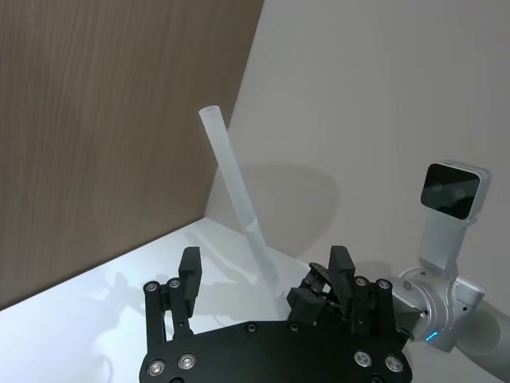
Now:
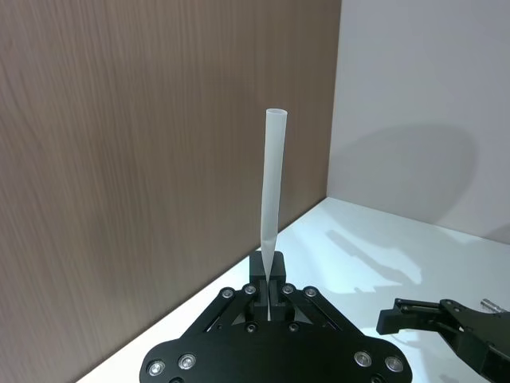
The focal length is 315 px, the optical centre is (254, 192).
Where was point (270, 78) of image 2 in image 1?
[172, 79]
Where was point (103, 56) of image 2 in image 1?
out of view
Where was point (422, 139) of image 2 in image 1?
[298, 177]
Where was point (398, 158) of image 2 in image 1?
[275, 191]
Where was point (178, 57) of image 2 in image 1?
[72, 13]
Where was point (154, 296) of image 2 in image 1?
out of view
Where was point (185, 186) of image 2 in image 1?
[44, 162]
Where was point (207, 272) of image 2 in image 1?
[49, 274]
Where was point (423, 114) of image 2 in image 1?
[303, 156]
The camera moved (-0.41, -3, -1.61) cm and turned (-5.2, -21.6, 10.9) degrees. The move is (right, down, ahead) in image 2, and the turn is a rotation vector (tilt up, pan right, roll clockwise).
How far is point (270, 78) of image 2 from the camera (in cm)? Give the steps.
Match in image 1: (172, 79)
Lens distortion: small
Corrected for the turn = (172, 79) rotated by (5.2, 21.6, -10.9) degrees = (269, 57)
Disparity in y = 57 - 78 = -21 px
Pixels from centre = 57 - 192 = -135 px
Depth = (focal length * move down - pixels from centre * move ahead) / disparity = (315 * (-3) - (-135) * (-1.61)) / (-21) = (-945 - 217.35) / (-21) = -1162.35 / (-21) = 55.3 cm
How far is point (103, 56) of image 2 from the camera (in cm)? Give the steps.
Match in image 1: out of view, so can't triangulate
Estimated depth: about 32.6 cm
